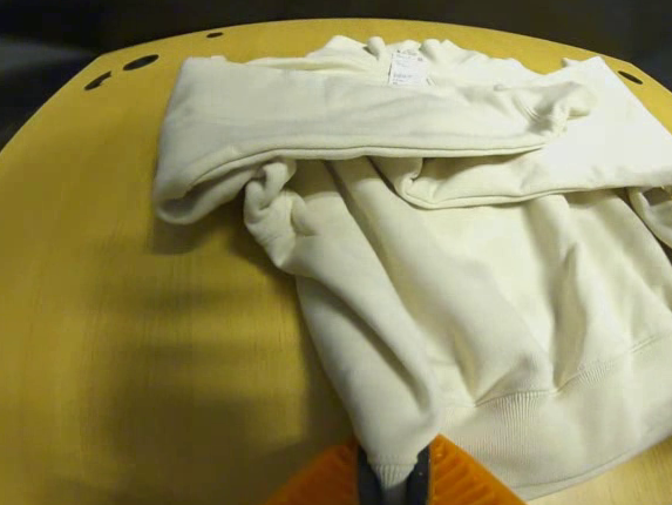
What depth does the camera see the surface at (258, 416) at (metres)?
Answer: Looks like 0.14 metres.
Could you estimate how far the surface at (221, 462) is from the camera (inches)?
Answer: Around 5 inches.
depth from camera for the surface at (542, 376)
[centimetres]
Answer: Roughly 13 centimetres.
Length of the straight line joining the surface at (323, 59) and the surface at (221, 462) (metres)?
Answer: Roughly 0.38 metres.
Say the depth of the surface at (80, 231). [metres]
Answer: Maybe 0.23 metres.
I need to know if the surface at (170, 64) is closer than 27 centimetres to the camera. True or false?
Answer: False
